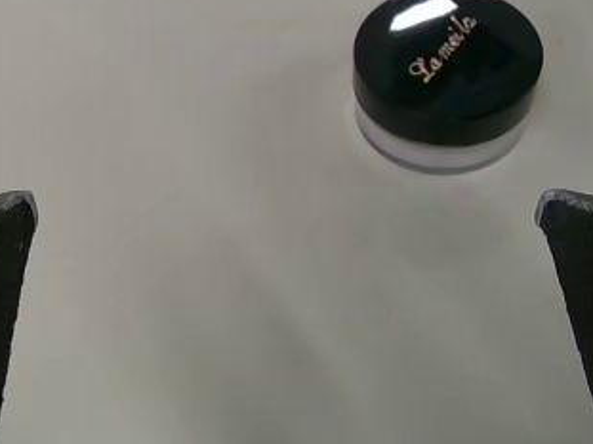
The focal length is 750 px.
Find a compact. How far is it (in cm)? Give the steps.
Location: (447, 56)
Edge pixels: (355, 79), (538, 79)
Size in pixels = 538 − 355 = 183 px
Actual size ≈ 5.0 cm
Distance from the camera = focal length × actual size / size in pixels = 750 × 5.0 / 183 = 20.5 cm
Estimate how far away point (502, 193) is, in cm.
21.3
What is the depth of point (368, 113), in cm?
21.7
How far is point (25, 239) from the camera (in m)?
0.10
